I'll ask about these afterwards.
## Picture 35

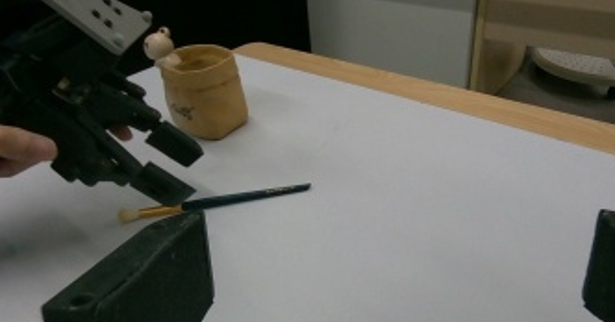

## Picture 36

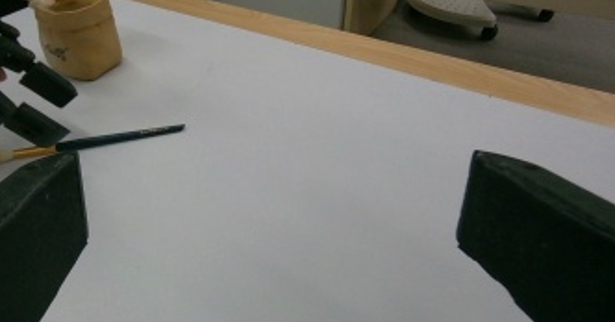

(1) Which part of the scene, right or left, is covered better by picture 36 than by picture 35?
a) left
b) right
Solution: b
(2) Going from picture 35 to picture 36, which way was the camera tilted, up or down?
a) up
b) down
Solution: b
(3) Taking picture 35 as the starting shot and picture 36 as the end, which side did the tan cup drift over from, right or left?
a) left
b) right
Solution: b
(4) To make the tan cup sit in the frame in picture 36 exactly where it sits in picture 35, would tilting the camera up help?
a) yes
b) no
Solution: a
